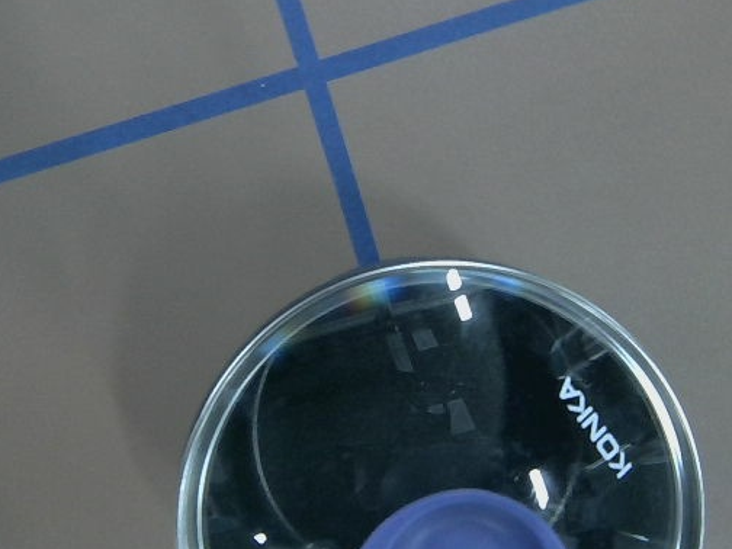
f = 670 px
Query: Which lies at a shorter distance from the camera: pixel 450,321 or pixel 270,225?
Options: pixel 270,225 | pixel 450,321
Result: pixel 450,321
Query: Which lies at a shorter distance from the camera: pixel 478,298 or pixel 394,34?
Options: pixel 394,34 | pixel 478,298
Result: pixel 478,298
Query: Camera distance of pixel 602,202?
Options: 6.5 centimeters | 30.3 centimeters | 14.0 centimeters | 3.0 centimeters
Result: 30.3 centimeters
